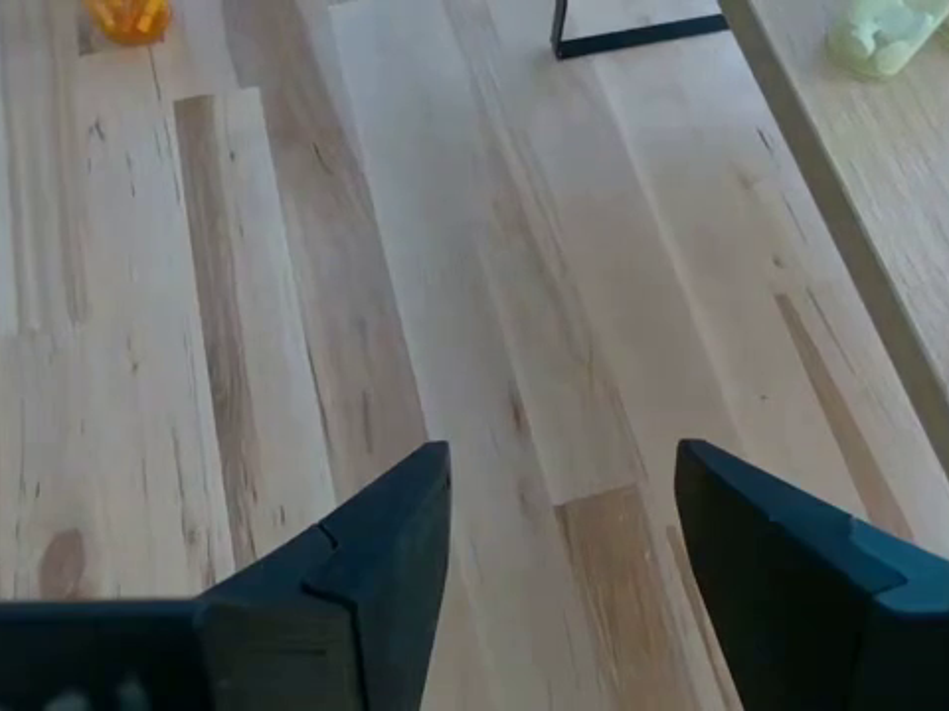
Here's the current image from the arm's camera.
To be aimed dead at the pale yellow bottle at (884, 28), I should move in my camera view up.
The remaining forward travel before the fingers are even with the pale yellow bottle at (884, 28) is 3.9 inches.
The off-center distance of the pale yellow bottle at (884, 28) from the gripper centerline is 3.6 inches right.
